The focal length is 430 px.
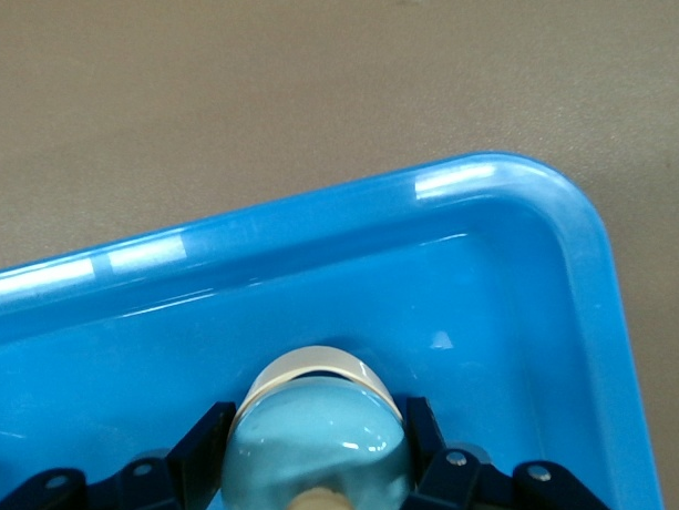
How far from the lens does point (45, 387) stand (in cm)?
16.4

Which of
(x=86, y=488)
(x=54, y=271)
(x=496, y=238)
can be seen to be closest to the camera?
(x=86, y=488)

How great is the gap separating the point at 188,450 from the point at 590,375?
0.121 metres

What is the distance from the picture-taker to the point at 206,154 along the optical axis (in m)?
0.159

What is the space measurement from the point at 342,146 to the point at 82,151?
0.097 meters

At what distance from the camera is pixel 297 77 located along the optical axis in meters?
0.156

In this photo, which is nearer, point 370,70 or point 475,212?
point 475,212

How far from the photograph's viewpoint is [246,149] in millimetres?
158

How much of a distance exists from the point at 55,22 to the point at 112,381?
135mm

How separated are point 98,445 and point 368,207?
140 mm

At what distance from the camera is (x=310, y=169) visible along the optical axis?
0.518ft

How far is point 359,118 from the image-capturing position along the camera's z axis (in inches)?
6.15

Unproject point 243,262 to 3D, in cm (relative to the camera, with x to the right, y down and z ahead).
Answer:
(-2.9, 0.2, 13.1)

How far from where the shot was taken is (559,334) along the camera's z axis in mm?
137

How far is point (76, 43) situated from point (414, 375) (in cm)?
17.5

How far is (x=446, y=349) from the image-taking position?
157 mm

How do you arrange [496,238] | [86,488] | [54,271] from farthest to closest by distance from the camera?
1. [496,238]
2. [54,271]
3. [86,488]

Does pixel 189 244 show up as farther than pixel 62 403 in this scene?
No

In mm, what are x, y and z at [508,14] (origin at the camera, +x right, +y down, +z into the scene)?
(61, -86, 152)

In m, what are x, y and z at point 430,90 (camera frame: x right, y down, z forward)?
(0.033, -0.060, 0.155)

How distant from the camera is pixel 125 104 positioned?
0.159 meters

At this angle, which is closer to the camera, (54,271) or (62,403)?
(54,271)

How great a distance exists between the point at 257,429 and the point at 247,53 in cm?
12.8
